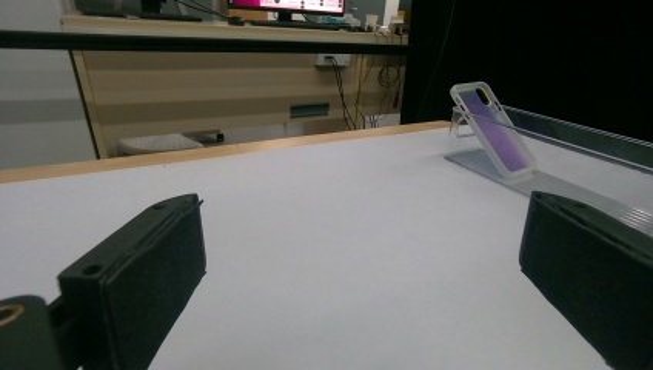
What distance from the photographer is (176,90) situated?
4.288 feet

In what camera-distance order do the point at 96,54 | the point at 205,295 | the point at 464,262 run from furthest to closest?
1. the point at 96,54
2. the point at 464,262
3. the point at 205,295

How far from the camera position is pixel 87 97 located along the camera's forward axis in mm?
1165

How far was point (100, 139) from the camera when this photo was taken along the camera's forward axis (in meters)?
1.241

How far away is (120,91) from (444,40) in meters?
1.237

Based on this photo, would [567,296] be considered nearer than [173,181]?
Yes

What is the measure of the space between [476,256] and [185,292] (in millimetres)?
253

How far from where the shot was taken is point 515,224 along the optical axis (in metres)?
0.326

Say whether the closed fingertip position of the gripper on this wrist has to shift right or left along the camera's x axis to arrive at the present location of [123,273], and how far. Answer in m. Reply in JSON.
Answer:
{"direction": "left", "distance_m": 0.047}

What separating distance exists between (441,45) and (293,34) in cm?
60.4

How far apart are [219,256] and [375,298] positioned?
12.0 centimetres

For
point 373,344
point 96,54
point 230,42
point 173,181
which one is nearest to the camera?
point 373,344

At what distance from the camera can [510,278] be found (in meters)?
0.253

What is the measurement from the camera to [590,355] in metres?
0.195

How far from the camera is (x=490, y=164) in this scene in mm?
459

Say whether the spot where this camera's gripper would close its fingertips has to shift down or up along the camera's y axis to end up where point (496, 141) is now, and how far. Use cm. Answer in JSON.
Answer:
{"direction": "up", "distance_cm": 6.3}

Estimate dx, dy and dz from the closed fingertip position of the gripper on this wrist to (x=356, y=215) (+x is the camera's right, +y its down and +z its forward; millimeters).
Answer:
(19, 23, 209)

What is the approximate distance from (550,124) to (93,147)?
1402 mm

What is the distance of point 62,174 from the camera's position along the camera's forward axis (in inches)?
15.57

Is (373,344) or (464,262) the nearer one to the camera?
(373,344)

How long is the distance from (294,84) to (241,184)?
1.258 meters

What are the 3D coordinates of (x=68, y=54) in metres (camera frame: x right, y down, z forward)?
(-0.834, -0.421, 1.073)

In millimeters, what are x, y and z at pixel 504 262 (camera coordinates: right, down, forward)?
(145, 64, 269)

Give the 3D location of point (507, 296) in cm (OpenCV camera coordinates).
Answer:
(12.9, 8.0, 23.4)

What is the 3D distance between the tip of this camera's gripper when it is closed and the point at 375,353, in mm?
117

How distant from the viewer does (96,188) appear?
1.093 ft
